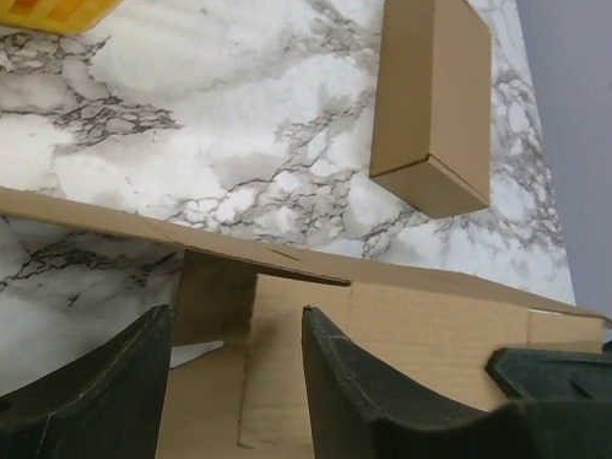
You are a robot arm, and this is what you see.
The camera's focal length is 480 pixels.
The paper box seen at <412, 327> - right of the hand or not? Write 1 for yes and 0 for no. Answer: 1
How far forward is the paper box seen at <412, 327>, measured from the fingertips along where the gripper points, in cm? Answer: Roughly 1.9 cm
